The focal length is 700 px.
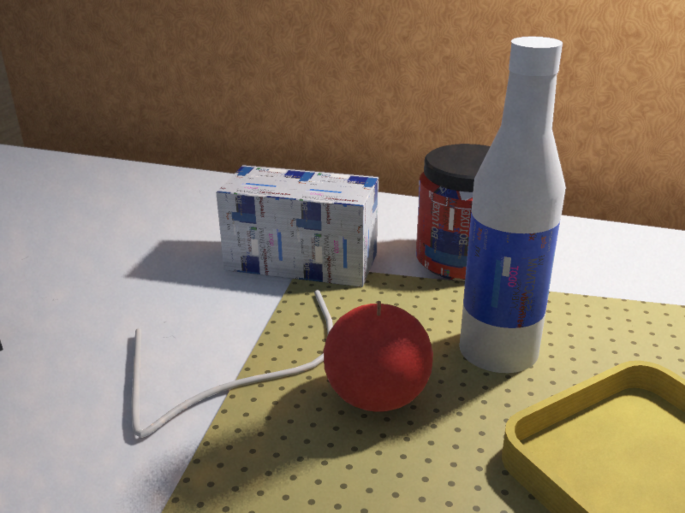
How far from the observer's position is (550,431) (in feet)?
1.490

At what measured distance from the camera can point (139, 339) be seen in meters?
0.544

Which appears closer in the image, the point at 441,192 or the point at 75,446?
the point at 75,446

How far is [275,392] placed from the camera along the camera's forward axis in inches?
19.47

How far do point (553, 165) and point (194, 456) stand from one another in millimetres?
294

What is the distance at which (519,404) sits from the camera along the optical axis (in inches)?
18.95

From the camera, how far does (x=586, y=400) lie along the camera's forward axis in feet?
1.542

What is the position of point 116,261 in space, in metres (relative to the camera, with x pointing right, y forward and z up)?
(-0.217, 0.668, -0.005)

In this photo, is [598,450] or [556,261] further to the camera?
[556,261]

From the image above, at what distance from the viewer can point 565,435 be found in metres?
0.451

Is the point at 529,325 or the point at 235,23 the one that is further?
the point at 235,23

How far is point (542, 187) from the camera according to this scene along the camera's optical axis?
0.444 meters

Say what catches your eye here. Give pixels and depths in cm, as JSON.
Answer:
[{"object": "box", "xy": [299, 224], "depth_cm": 60.2}, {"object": "bottle", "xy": [515, 219], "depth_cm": 45.2}]

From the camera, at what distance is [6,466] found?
43.9 cm

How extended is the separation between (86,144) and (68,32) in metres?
0.156

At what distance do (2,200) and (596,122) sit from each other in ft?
2.189

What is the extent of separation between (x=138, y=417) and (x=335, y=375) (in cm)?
13.6

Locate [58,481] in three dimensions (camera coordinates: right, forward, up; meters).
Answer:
(-0.174, 0.427, -0.138)
